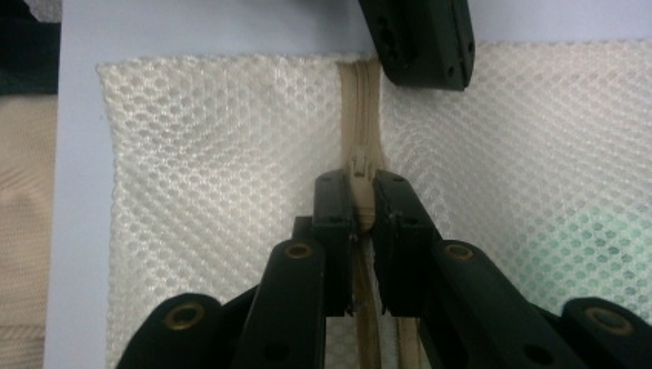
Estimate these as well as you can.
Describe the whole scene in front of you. A white mesh fabric item with a beige zipper down its middle lies on a pale surface. Your black gripper fingers are on either side of the zipper pull, and the zipper is open below it. Another black mechanical part reaches in from the top, and some beige fabric is visible at the left edge.
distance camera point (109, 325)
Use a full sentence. Point (109, 325) is at a depth of 10.9 centimeters.
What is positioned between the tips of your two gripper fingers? The zipper's pull tab
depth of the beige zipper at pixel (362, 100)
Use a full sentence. The camera sees the beige zipper at pixel (362, 100) at a depth of 10.3 centimeters.
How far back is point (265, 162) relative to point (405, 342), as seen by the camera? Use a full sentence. Point (265, 162) sits deeper in the scene than point (405, 342), by 2.6 centimeters.
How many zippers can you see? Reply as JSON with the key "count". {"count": 1}
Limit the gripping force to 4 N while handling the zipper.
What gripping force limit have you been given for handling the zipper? 4 N
